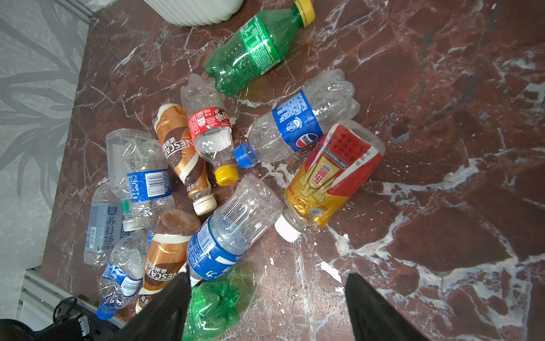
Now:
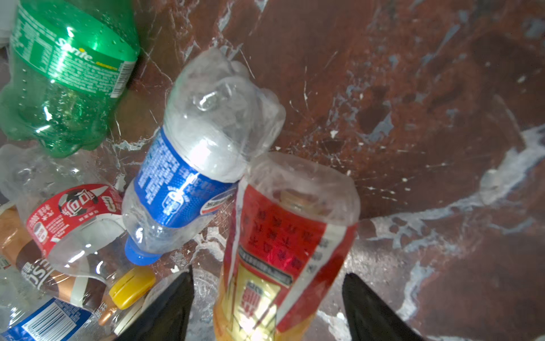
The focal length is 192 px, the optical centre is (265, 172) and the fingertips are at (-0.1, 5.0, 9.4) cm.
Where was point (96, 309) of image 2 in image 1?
[191, 183]
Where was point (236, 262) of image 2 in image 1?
[320, 156]
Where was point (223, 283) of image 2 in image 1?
[304, 170]
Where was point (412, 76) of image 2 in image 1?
[424, 118]
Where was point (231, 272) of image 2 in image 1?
[314, 161]
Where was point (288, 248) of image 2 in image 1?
[350, 152]
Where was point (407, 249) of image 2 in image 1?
[398, 204]
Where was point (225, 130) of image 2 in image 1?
[336, 102]
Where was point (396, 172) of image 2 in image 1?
[403, 161]
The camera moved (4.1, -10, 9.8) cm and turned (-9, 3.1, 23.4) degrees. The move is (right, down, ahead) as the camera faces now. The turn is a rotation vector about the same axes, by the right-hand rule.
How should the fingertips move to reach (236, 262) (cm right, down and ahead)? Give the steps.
Match in image 1: (320, 156)
Lens distortion: small
With the camera's turn undone = (320, 156) rotated by (9, -3.1, -23.4) degrees = (294, 107)
Shift in y = 107 − 262 = -155 px
Pixels from centre = 107 − 172 = -65 px
Depth = (focal length × move down − pixels from centre × move ahead) ÷ shift = (192 × (-10) − (-65) × 9.8) ÷ (-155) = (-1920 − (-637)) ÷ (-155) = -1283 ÷ (-155) = 8.3 cm
Right of the camera ≈ -1.2 cm
Down from the camera ≈ 3.7 cm
From the fingertips = (right, down, depth) − fingertips = (-1.2, 3.7, 8.3) − (-0.1, 5.0, 9.4) = (-1.1, -1.3, -1.1) cm
If I closed now, would that point be between the fingertips? maybe
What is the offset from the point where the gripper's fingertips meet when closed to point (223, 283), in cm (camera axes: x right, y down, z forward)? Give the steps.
Match in image 1: (304, 170)
Lens distortion: small
With the camera's turn undone = (304, 170) rotated by (9, -3.1, -23.4) degrees = (284, 127)
Shift in y = 127 − 283 = -156 px
Pixels from centre = 127 − 172 = -45 px
Depth = (focal length × move down − pixels from centre × move ahead) ÷ shift = (192 × (-10) − (-45) × 9.8) ÷ (-156) = (-1920 − (-441)) ÷ (-156) = -1479 ÷ (-156) = 9.5 cm
Right of the camera ≈ -2.1 cm
Down from the camera ≈ 5.2 cm
From the fingertips = (right, down, depth) − fingertips = (-2.1, 5.2, 9.5) − (-0.1, 5.0, 9.4) = (-2.0, 0.2, 0.1) cm
If I closed now, would that point be between the fingertips? yes
